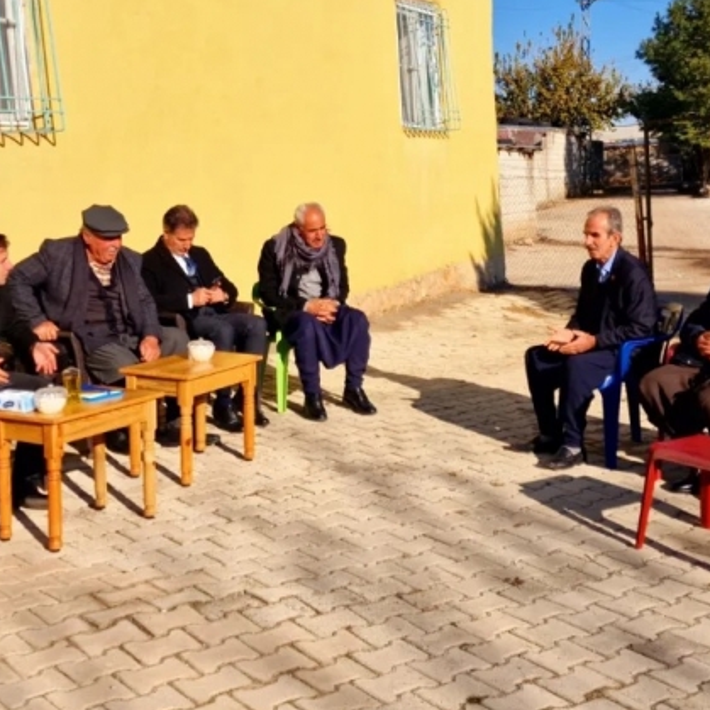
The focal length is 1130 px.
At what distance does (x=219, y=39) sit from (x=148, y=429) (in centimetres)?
405

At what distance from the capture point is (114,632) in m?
4.01

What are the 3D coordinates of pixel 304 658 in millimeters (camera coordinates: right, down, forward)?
(-162, 971, 3804)

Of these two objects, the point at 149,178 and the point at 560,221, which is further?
the point at 560,221

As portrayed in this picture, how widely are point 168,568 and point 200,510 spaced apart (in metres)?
0.76

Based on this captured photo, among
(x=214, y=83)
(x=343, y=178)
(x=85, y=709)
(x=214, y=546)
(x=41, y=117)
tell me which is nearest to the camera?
(x=85, y=709)

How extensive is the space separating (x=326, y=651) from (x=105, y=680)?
2.30 ft

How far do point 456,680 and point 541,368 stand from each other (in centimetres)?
270

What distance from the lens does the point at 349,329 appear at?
7147mm

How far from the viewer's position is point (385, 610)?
4.18 meters

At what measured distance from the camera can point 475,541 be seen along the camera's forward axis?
4886 mm

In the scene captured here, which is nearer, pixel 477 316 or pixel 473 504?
pixel 473 504

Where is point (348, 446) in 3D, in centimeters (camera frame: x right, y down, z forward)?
(-4, 50, 646)

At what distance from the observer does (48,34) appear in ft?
22.1

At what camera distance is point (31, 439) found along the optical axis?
184 inches

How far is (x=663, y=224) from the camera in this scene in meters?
23.4

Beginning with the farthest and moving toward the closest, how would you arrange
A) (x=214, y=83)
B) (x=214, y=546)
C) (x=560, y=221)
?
(x=560, y=221) → (x=214, y=83) → (x=214, y=546)

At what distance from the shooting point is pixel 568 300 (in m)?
12.4

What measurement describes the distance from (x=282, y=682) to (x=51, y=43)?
179 inches

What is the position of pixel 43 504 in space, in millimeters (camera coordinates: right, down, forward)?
(-1430, 674, 5360)

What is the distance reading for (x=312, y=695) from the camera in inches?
140

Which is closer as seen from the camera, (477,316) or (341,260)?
(341,260)

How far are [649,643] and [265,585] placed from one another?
4.71 ft
